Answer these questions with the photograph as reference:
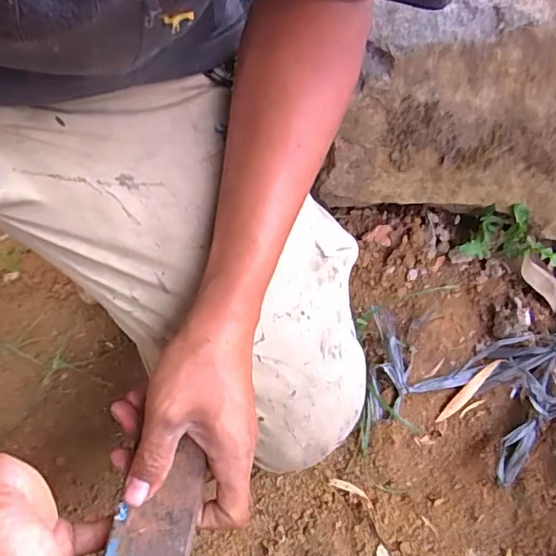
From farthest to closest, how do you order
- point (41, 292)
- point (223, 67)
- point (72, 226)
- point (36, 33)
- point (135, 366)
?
point (41, 292) → point (135, 366) → point (223, 67) → point (72, 226) → point (36, 33)

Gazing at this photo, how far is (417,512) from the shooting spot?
1.505 ft

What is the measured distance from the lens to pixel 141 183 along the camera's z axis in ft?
1.273

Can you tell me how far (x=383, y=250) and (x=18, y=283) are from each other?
0.498 m

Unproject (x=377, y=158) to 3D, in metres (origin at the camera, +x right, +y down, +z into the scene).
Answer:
(0.097, -0.113, 0.491)

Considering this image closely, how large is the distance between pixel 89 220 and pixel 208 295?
10.8 centimetres

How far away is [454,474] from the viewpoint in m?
0.475

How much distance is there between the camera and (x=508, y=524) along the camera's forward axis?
1.442 feet

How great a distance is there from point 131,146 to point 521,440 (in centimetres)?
43.4

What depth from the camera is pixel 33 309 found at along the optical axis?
2.316 ft

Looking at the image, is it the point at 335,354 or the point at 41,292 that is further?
the point at 41,292

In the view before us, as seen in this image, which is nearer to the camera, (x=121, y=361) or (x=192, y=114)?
(x=192, y=114)

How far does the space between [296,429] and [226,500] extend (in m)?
0.103

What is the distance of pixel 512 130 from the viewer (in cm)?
44.4

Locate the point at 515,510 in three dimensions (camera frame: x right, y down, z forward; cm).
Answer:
(22.2, 21.7, 44.5)

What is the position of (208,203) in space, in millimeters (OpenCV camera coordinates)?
(-49, -54, 400)

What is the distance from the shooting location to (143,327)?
412mm

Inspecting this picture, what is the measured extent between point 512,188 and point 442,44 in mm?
204

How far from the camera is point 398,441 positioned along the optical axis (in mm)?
489

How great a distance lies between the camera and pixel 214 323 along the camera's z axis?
332mm

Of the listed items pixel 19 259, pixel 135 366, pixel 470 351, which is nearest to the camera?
pixel 470 351

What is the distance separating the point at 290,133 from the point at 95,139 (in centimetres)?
14.1

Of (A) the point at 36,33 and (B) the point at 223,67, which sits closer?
(A) the point at 36,33
